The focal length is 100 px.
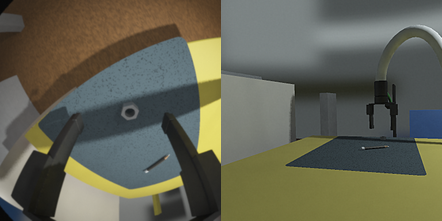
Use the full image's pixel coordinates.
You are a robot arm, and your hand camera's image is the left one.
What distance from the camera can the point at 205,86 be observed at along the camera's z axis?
119 millimetres

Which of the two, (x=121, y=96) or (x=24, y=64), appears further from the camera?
(x=24, y=64)

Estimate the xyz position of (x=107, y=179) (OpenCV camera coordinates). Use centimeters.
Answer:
(-2.3, 29.9, 34.5)

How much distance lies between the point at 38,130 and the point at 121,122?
239mm

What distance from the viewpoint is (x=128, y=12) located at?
1.738 ft

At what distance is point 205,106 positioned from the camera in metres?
0.139

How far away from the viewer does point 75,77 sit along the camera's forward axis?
0.906 m

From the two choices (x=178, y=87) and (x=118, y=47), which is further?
(x=118, y=47)

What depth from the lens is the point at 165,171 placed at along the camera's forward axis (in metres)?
0.284

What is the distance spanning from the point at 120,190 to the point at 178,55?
672 millimetres

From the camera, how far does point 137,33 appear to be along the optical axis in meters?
0.632

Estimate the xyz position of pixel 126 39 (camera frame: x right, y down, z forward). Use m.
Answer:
(0.119, -0.620, 0.680)

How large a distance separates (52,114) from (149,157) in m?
0.271

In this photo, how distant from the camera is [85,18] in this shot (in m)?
0.597

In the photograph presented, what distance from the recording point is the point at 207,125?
0.162 m

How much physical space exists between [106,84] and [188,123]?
7.68 inches

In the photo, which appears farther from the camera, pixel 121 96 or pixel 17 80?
pixel 17 80
